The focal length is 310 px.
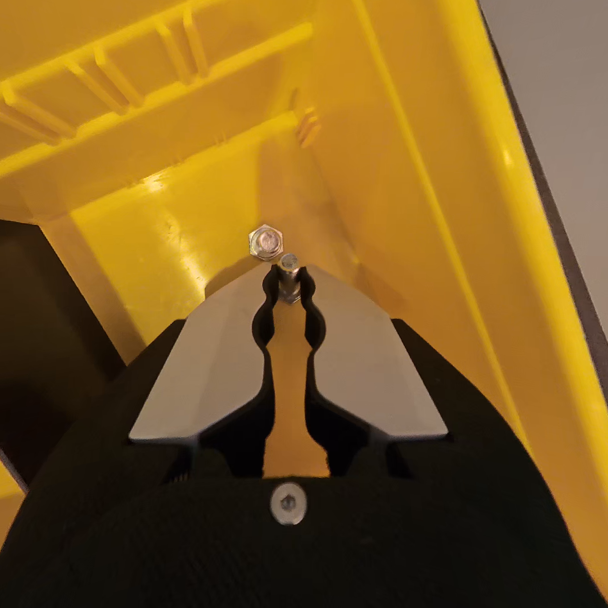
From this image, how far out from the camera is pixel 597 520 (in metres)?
0.093

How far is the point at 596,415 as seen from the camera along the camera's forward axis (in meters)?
0.078

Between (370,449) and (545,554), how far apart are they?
29 mm

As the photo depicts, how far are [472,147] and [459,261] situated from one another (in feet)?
0.110

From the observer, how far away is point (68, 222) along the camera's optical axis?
5.57 inches

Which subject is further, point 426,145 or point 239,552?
point 426,145

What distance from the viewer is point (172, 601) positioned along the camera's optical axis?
43mm

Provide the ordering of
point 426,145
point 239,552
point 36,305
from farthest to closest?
point 36,305 > point 426,145 > point 239,552

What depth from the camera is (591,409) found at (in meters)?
0.078

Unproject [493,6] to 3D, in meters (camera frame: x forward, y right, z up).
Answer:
(0.153, 0.095, 0.152)

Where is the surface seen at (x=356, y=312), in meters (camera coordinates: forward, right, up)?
(0.100, 0.016, -0.002)

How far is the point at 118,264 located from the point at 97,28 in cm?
10.4

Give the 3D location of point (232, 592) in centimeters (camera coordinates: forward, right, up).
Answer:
(4.4, -1.0, -3.8)

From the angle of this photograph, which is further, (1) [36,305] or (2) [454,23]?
(1) [36,305]

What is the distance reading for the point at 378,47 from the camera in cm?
7.6

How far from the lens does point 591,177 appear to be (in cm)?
18.0

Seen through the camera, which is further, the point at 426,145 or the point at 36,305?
the point at 36,305

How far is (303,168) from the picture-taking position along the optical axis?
0.153 m

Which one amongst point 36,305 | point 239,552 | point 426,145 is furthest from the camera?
point 36,305

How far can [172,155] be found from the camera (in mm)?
134

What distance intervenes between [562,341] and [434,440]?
38 mm

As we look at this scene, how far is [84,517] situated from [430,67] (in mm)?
108

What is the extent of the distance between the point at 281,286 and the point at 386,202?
0.056 m
